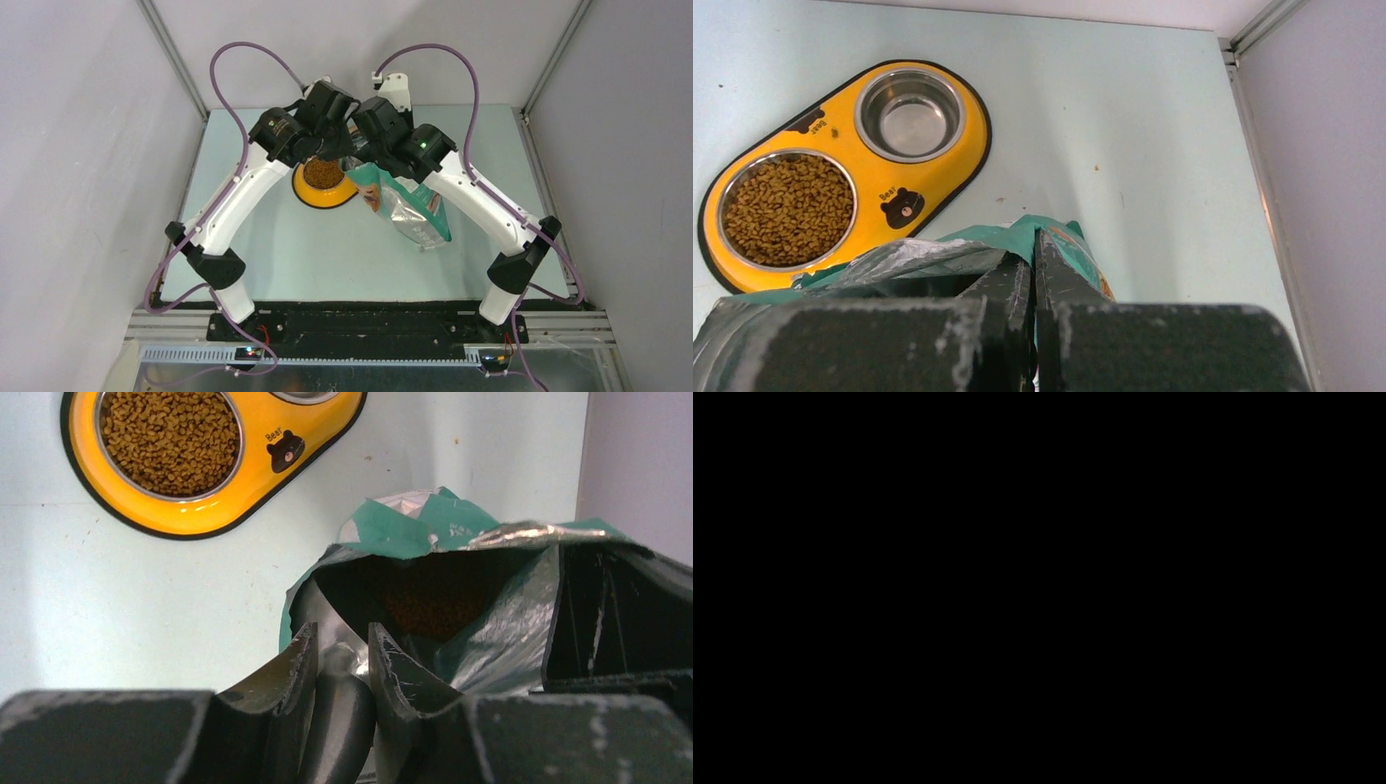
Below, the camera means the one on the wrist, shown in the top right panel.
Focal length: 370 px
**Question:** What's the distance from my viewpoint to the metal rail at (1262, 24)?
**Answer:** roughly 65.7 cm

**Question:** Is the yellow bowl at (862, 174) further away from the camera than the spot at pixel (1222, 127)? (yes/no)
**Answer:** no

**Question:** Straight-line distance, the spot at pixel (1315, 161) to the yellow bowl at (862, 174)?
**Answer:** roughly 66.8 cm

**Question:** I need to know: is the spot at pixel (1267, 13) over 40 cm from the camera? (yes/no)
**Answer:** yes

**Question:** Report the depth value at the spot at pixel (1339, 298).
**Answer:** roughly 56.0 cm

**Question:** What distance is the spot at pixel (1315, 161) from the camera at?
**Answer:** roughly 58.8 cm

